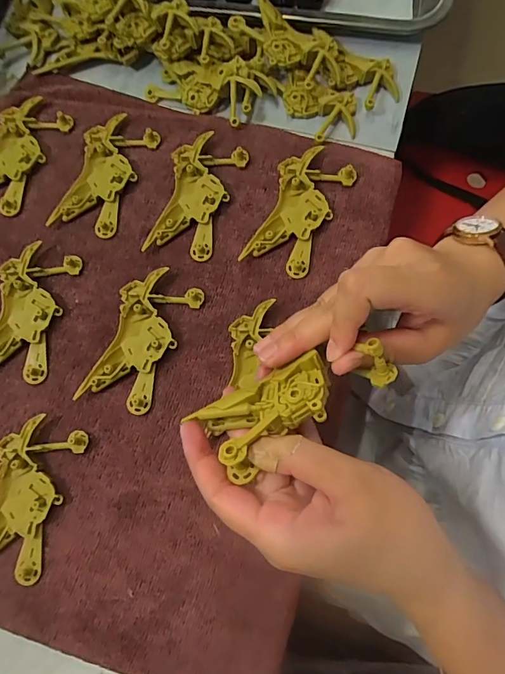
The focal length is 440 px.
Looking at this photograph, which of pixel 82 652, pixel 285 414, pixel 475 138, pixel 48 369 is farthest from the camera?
pixel 475 138

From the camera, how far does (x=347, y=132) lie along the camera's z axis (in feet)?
1.18

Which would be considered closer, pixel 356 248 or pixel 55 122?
pixel 356 248

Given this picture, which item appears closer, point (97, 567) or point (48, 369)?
point (97, 567)

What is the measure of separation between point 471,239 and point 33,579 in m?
0.34

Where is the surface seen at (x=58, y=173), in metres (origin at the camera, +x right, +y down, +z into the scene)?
(-0.155, -0.131, 0.353)

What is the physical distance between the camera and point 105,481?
0.952ft

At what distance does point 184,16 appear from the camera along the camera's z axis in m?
0.34

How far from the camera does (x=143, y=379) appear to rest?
0.30 meters

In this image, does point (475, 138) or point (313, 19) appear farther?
point (475, 138)

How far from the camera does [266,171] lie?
34.6 centimetres

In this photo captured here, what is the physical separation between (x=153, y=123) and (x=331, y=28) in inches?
6.68

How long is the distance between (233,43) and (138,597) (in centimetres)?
41.5

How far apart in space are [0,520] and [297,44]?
0.41 metres

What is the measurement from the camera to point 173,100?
36.9 cm

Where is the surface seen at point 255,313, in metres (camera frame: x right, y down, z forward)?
(0.002, -0.016, 0.307)

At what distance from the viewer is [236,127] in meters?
0.35

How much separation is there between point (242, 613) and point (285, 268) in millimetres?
228

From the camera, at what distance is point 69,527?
11.21 inches

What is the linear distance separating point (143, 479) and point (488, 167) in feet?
2.18

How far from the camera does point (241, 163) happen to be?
1.132ft

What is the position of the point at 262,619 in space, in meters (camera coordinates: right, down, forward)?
(0.006, 0.172, 0.268)

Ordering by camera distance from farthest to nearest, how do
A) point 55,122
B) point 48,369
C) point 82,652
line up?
1. point 55,122
2. point 48,369
3. point 82,652
